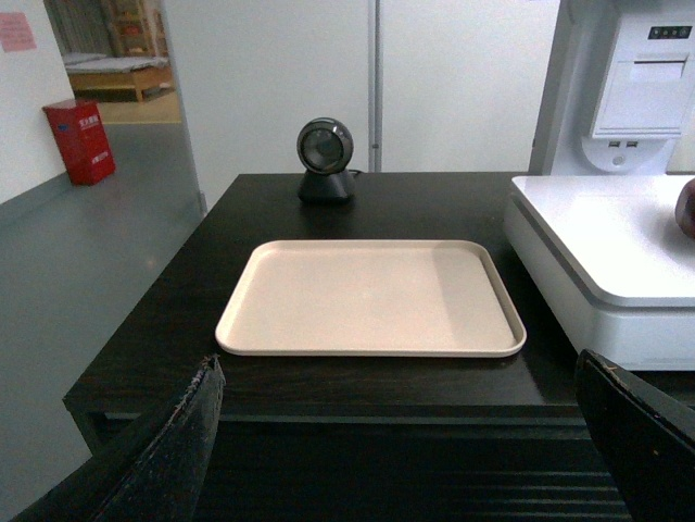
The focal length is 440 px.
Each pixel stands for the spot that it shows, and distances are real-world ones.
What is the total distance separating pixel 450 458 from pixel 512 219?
0.999ft

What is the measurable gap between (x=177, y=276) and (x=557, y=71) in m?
0.588

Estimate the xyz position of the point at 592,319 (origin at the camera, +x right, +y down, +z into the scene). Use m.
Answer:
(0.194, 0.040, 0.361)

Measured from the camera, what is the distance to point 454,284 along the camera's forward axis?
0.514 meters

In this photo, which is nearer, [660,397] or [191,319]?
[660,397]

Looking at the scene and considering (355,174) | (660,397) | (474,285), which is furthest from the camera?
(355,174)

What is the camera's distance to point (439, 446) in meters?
0.384

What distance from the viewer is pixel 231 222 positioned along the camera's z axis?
0.681 meters

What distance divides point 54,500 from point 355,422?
1.087 ft

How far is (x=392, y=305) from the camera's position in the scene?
0.485m

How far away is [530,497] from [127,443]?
1.425 feet

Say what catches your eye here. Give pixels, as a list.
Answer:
- mango [686, 207]

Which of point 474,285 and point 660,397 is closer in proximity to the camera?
point 660,397

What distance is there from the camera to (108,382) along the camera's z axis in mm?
393

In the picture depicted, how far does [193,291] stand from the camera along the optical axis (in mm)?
517

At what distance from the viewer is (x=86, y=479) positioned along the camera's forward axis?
66 mm

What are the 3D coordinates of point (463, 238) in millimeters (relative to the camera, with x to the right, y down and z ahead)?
(147, -45, 616)

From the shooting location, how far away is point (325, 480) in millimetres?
403
